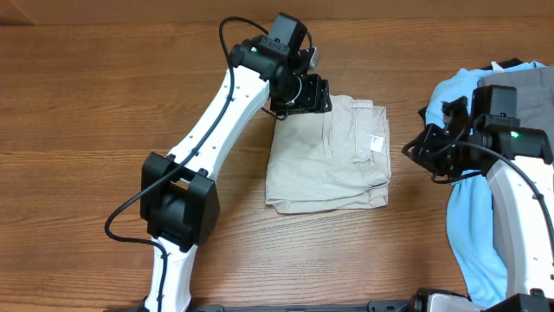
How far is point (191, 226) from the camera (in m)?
0.509
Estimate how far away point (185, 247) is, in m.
0.536
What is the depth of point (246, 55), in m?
0.579
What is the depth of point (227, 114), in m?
0.530
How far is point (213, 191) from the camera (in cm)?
48.7
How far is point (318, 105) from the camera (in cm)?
73.4
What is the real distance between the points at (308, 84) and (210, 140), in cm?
28.8
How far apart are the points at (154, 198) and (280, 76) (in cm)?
25.1
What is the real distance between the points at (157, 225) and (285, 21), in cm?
37.2
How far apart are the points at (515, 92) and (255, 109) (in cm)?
38.3
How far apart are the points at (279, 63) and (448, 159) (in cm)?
32.2
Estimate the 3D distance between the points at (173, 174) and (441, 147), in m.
0.439
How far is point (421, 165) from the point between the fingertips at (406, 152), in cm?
9.0
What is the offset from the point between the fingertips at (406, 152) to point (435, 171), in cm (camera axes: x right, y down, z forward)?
2.5, 3.3, -8.4
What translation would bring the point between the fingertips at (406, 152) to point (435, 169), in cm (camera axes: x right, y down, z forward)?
2.2, 3.0, -9.1
